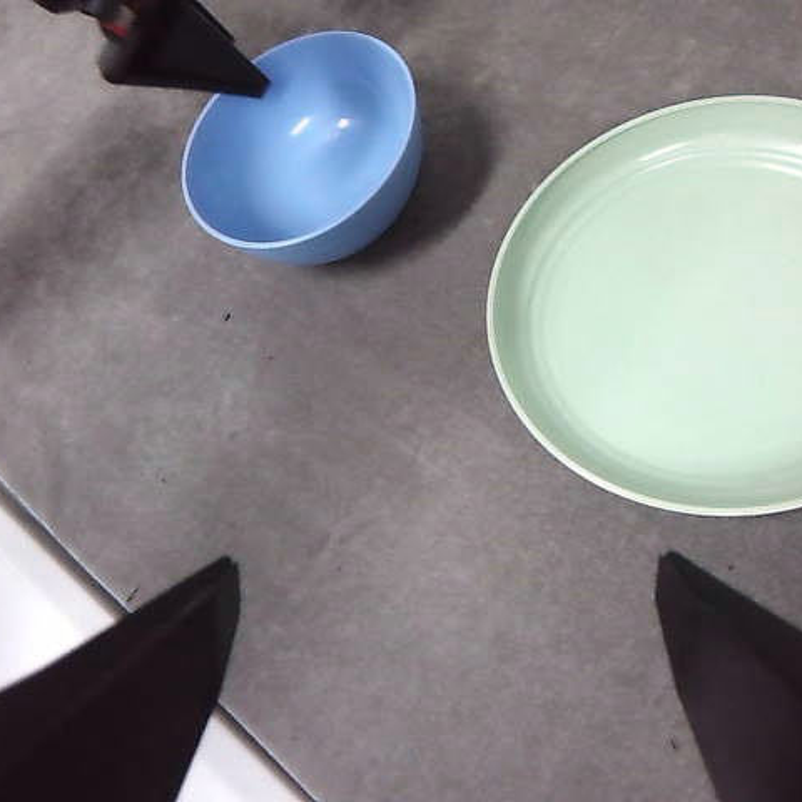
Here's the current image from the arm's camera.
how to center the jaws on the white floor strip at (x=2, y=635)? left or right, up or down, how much Translate 23.3 cm left and 18.6 cm down.
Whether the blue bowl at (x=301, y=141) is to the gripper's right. No.
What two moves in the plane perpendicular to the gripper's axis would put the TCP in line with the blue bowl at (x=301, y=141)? You'd move 8.7 cm left and 5.3 cm up.
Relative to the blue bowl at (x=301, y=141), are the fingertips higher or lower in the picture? The fingertips are lower in the picture.
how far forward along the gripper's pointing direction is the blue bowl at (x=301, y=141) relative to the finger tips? It's 37.0 cm.
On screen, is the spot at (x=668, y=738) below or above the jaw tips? In the image, the spot at (x=668, y=738) is below the jaw tips.
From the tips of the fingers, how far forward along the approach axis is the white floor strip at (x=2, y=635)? That'd be 21.9 cm.
